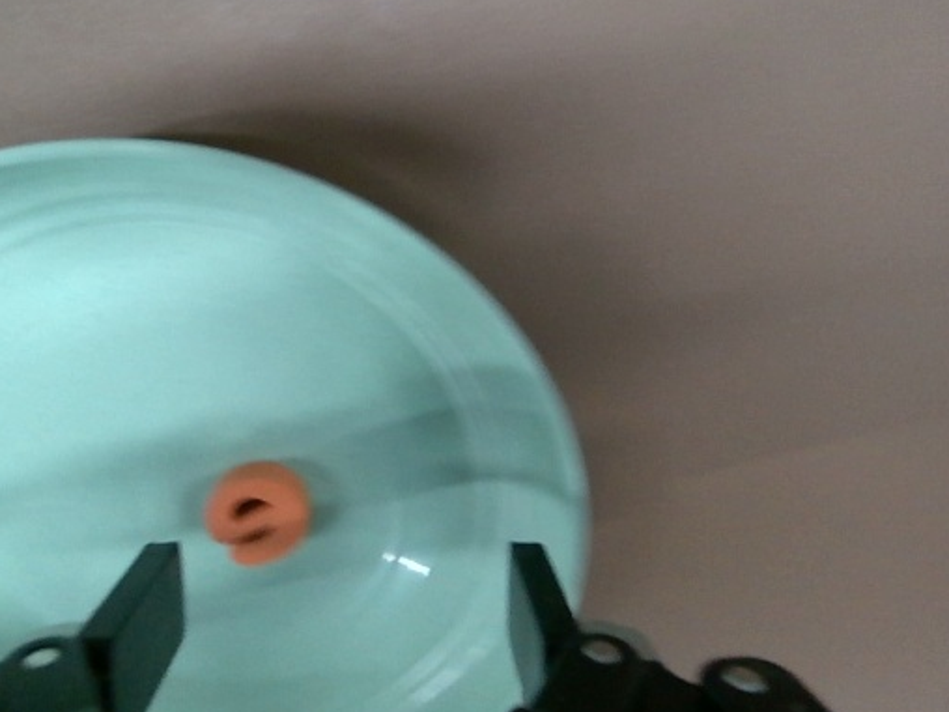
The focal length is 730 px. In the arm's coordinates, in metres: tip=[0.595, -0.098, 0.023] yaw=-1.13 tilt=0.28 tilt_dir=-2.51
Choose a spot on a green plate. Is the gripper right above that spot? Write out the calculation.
Green plate: pixel (45, 335)
Spot straight below the gripper: (345, 515)
Offset right in the image ~ -0.066 m
Offset up in the image ~ 0.051 m
Image right, in the arm's axes = (cos(yaw), sin(yaw)) = (cos(-1.13), sin(-1.13)) = (0.427, -0.904)
Image up, in the arm's axes = (-sin(yaw), cos(yaw)) = (0.904, 0.427)
Move = offset right * image right + offset up * image up = -0.066 * (0.427, -0.904) + 0.051 * (0.904, 0.427) = (0.018, 0.081) m
New position = tip + move = (0.595, -0.098) + (0.018, 0.081) = (0.613, -0.017) m
Distance to move = sqrt(0.018**2 + 0.081**2) = 0.083 m
Lined up (within 0.02 m)? 0.083 >= 0.02, so no
